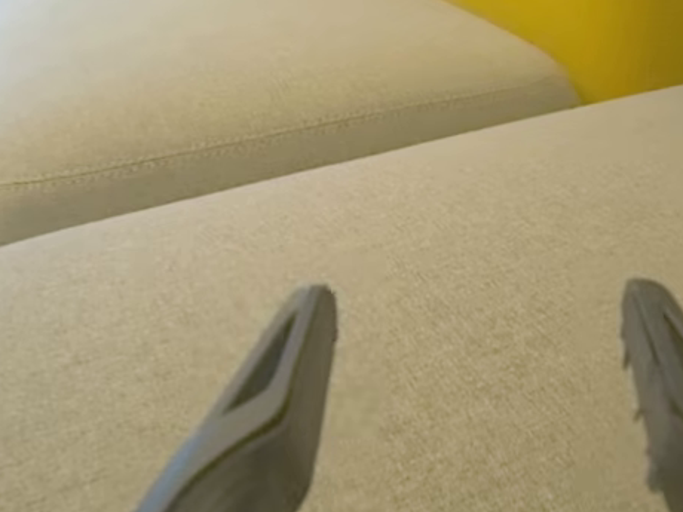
Which one is more distant from the lens: the surface at x=39, y=128 or the surface at x=481, y=420? the surface at x=39, y=128
distance from camera to the surface at x=91, y=138? 59.3cm
Distance of the surface at x=471, y=315 relative to the surface at x=39, y=128? 45.5cm
What's the distance to the surface at x=400, y=146 from the camera position? 63.0cm
How far away from the viewer does the surface at x=471, y=315 sit? 27.7cm
How far is the surface at x=670, y=61 from the surface at x=481, y=420? 56.5cm
Give me the range from the camera to the surface at x=216, y=166. 59.0cm
